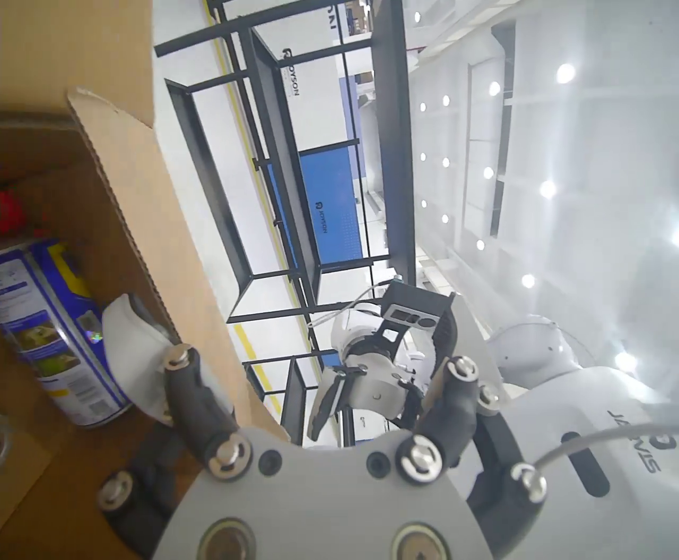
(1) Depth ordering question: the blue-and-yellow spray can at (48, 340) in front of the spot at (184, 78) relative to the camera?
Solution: Yes.
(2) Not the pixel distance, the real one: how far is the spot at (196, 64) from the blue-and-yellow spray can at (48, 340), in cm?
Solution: 247.5 centimetres.
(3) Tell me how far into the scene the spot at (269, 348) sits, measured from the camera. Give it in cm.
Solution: 273.8 centimetres.
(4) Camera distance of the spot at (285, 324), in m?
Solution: 3.122 metres.
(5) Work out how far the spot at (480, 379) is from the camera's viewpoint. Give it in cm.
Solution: 8.5 centimetres.
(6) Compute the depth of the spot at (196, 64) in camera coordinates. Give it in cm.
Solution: 179.9 centimetres.
